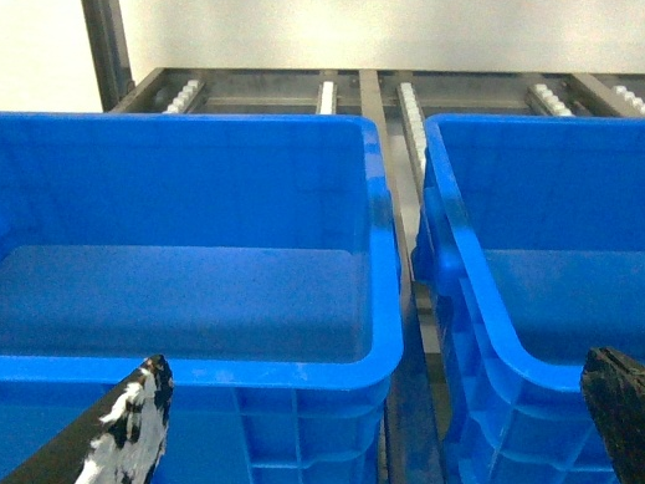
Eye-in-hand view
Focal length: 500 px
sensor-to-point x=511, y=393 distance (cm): 24.4
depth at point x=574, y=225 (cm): 53.9
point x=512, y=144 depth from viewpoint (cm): 48.5
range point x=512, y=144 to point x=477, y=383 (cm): 27.9
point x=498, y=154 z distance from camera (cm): 49.1
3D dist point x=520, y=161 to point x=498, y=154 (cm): 2.3
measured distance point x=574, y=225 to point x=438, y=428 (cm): 29.9
